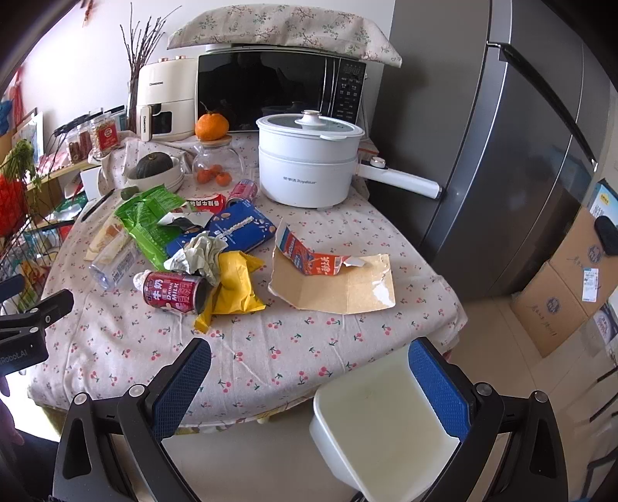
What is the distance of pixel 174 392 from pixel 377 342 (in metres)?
0.268

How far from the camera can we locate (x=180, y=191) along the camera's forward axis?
1.700 ft

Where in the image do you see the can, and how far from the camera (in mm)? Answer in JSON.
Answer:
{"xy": [174, 292], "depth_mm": 260}

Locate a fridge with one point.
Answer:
[521,155]

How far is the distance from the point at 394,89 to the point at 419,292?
71.9 cm

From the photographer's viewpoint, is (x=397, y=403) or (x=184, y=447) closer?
(x=397, y=403)

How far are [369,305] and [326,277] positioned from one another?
3.36 inches

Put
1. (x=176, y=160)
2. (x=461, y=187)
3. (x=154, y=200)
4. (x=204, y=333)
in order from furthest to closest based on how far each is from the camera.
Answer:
1. (x=176, y=160)
2. (x=461, y=187)
3. (x=154, y=200)
4. (x=204, y=333)

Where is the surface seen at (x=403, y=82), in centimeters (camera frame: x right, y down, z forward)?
(30.3, -61.8, 54.6)

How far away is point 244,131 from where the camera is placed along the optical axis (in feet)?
1.825

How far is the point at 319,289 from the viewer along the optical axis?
35.0 centimetres

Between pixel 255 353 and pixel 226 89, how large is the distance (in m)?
0.618

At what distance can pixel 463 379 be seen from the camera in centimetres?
6.9

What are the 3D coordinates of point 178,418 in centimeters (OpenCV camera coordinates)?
(-5.2, 5.8, 7.0)

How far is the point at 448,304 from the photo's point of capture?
0.351m

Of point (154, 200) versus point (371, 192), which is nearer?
point (154, 200)

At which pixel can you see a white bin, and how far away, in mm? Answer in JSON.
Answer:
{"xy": [382, 421], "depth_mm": 278}

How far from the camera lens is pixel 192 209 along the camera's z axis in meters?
0.392

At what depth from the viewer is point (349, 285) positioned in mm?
359

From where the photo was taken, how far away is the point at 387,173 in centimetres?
47.6
